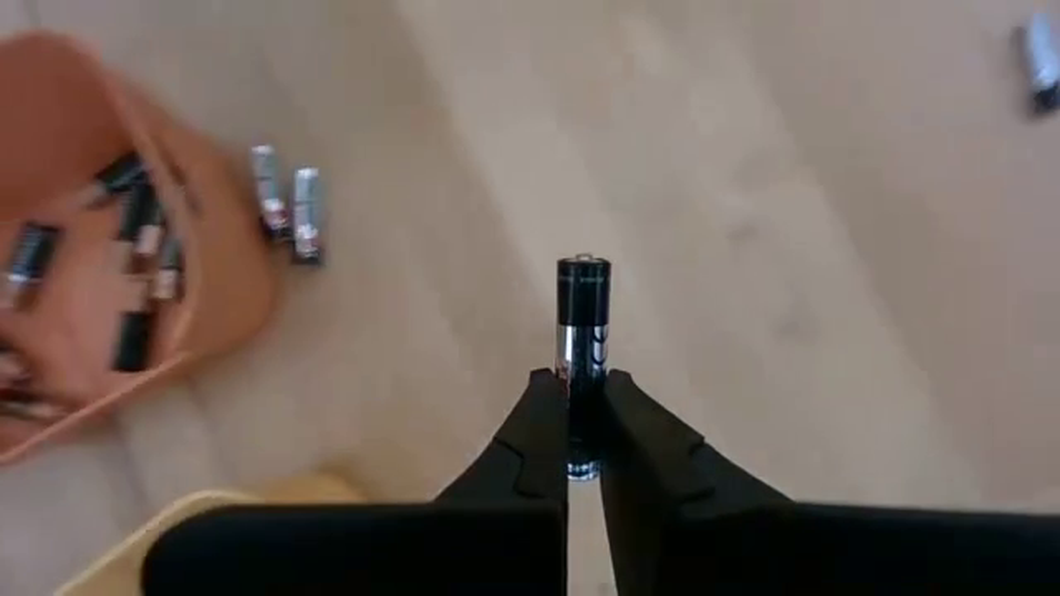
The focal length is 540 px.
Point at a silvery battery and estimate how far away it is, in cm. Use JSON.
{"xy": [307, 176], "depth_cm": 26.5}
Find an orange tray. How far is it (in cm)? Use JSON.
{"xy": [78, 116], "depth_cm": 24.7}
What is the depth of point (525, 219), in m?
0.265
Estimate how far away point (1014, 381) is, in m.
0.238
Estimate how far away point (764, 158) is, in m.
0.253
